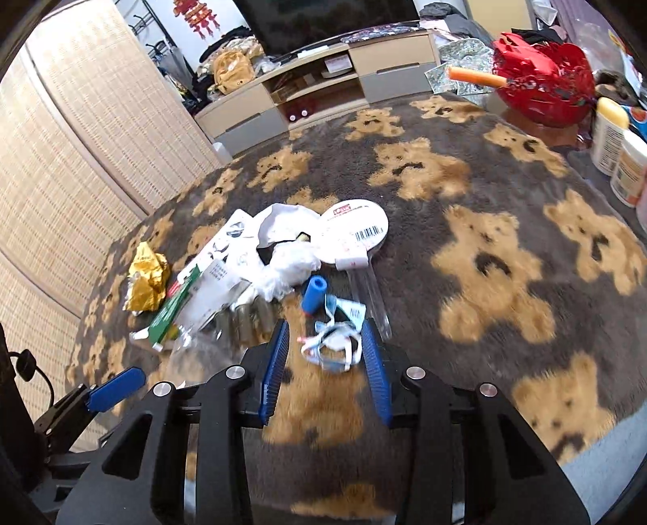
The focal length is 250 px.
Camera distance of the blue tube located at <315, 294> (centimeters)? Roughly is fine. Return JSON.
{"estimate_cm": 18}
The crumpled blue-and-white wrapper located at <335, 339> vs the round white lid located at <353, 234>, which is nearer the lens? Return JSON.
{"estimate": "crumpled blue-and-white wrapper"}
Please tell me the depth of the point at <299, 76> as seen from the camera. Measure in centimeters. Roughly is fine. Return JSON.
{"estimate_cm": 120}
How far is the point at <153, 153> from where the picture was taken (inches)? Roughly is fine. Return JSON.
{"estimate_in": 28}
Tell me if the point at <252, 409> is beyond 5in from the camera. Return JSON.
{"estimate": false}
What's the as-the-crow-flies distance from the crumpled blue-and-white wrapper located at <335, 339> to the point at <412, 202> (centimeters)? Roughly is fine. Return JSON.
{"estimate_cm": 15}
